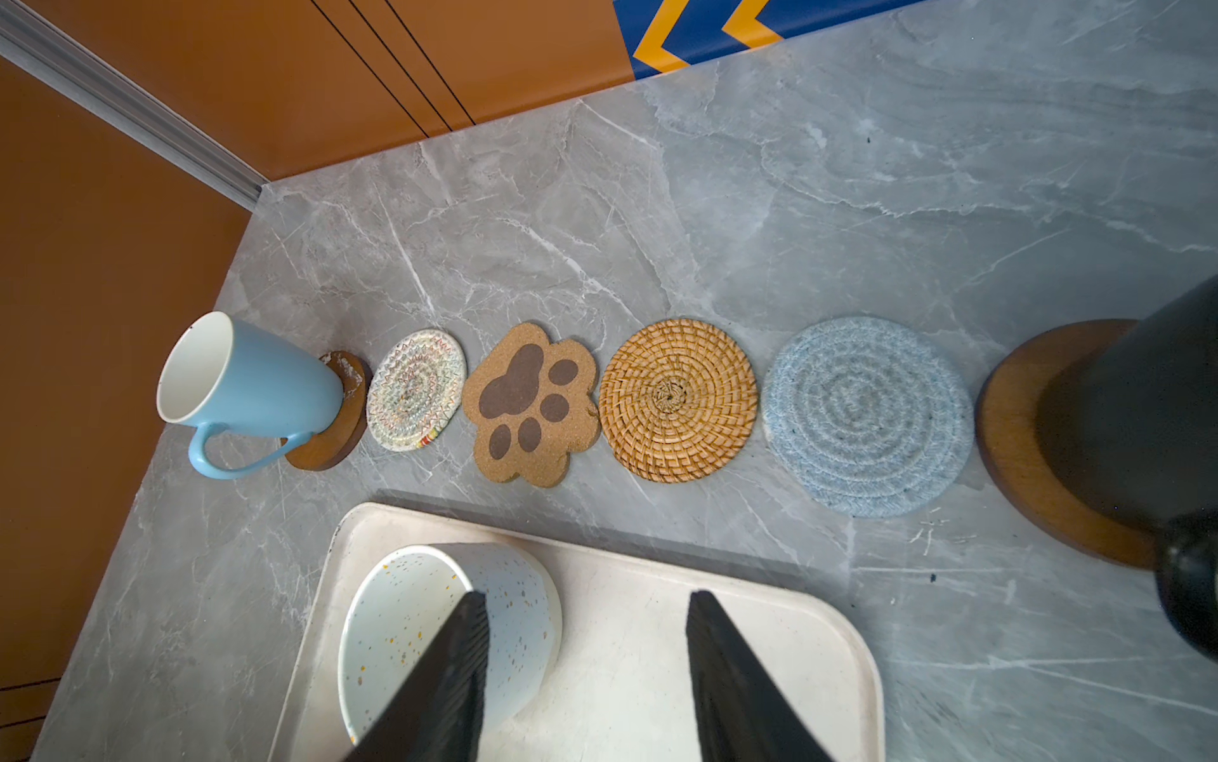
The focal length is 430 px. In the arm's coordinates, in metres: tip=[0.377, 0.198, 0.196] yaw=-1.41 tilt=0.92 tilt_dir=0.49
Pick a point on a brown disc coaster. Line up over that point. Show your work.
Brown disc coaster: pixel (679, 385)
Going straight down, the gripper lands at: (711, 575)
Gap right in the picture ~ -0.009 m
Gap up in the picture ~ 0.111 m
Picture right, in the arm's axes = (cos(yaw), sin(yaw)) = (cos(-1.41), sin(-1.41)) = (0.160, -0.987)
Picture up, in the arm's axes = (-sin(yaw), cos(yaw)) = (0.987, 0.160)
Move = gap right * picture right + gap up * picture up = -0.009 * (0.160, -0.987) + 0.111 * (0.987, 0.160) = (0.108, 0.027) m
New position = tip + move = (0.377, 0.198) + (0.108, 0.027) = (0.485, 0.225) m
Length of the move = sqrt(0.108**2 + 0.027**2) = 0.111 m
Already lined up (within 0.02 m)? 0.111 >= 0.02, so no
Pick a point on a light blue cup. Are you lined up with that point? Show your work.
Light blue cup: pixel (243, 382)
Going straight down, the gripper lands at: (711, 575)
Gap right in the picture ~ -0.312 m
Gap up in the picture ~ 0.123 m
Picture right, in the arm's axes = (cos(yaw), sin(yaw)) = (cos(-1.41), sin(-1.41)) = (0.160, -0.987)
Picture up, in the arm's axes = (-sin(yaw), cos(yaw)) = (0.987, 0.160)
Move = gap right * picture right + gap up * picture up = -0.312 * (0.160, -0.987) + 0.123 * (0.987, 0.160) = (0.071, 0.328) m
New position = tip + move = (0.377, 0.198) + (0.071, 0.328) = (0.448, 0.526) m
Length of the move = sqrt(0.071**2 + 0.328**2) = 0.336 m
Lined up (within 0.02 m)? 0.336 >= 0.02, so no
